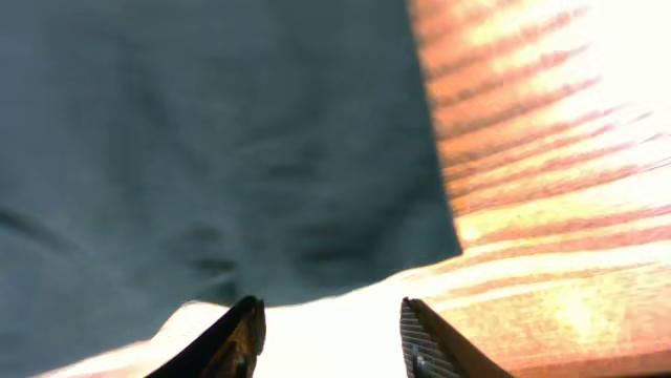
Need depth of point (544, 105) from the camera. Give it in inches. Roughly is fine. I'd say 3 inches.
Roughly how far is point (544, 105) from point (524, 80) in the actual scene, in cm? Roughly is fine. About 1 centimeter.
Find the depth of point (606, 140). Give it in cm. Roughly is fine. That's 9 centimeters.
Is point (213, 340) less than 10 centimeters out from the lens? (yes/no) Yes.
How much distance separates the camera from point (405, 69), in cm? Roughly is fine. The depth is 8 centimeters.
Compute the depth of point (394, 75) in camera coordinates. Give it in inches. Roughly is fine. Depth: 3 inches.
